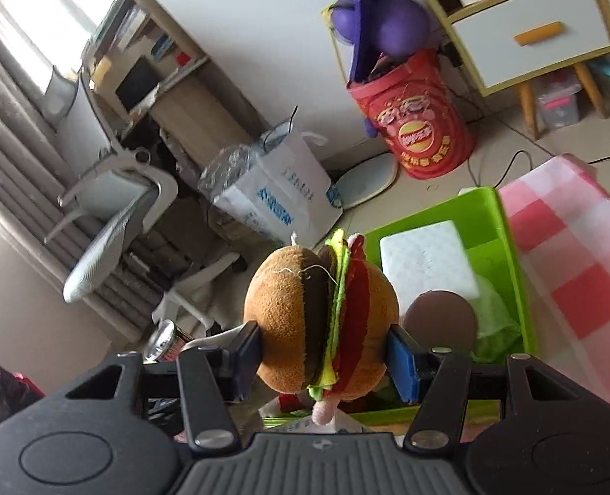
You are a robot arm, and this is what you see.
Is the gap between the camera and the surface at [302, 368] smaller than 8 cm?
no

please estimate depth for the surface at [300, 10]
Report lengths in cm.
99.0 cm

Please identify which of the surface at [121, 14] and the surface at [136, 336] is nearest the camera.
the surface at [121, 14]

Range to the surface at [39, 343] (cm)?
133.7 cm

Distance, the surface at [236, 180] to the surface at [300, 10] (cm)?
59.9 cm

